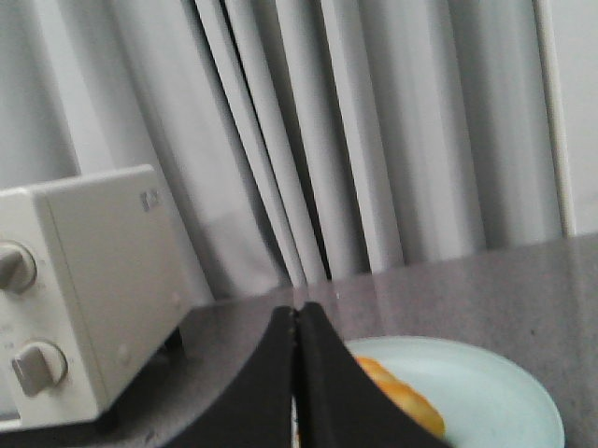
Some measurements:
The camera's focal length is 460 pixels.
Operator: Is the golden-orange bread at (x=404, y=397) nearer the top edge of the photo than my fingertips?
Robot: no
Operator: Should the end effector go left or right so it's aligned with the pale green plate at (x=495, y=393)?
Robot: right
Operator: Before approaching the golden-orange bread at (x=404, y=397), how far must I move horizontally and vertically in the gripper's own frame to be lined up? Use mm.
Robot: right: 57 millimeters and down: 114 millimeters
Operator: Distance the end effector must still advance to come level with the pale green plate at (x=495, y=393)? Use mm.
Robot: around 136 millimeters
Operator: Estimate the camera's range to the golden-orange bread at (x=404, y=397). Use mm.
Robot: around 255 millimeters
